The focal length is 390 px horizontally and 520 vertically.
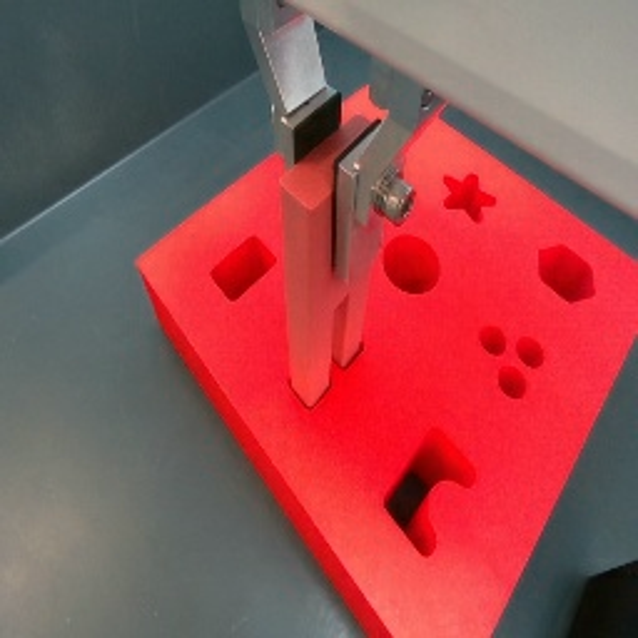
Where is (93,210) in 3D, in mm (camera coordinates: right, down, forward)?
(-181, -67, 319)

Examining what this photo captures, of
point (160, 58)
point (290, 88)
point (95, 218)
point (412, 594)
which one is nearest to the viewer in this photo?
point (290, 88)

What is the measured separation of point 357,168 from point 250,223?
14.4cm

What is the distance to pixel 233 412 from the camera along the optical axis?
8.07 inches

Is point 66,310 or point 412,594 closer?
point 412,594

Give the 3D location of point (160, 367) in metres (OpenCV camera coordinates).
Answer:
(-0.100, 0.024, 0.257)

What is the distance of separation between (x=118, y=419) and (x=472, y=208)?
0.857 ft

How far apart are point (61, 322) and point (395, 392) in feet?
0.759

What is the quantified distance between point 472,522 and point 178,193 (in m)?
0.286

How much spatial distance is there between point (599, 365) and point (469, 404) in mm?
78

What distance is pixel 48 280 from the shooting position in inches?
11.27

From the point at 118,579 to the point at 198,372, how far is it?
9.1 centimetres

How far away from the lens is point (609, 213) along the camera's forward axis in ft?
1.103

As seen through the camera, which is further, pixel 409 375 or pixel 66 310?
pixel 66 310

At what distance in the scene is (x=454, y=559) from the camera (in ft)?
0.540

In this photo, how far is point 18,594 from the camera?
19.8 centimetres

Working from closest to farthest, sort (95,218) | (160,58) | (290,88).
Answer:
(290,88), (95,218), (160,58)

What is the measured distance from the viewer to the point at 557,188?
13.72 inches

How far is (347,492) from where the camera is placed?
0.578 feet

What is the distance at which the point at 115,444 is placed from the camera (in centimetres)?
23.3

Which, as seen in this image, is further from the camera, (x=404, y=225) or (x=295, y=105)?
(x=404, y=225)

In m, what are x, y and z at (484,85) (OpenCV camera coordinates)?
(0.031, -0.031, 0.069)

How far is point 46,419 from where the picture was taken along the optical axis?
0.239 metres
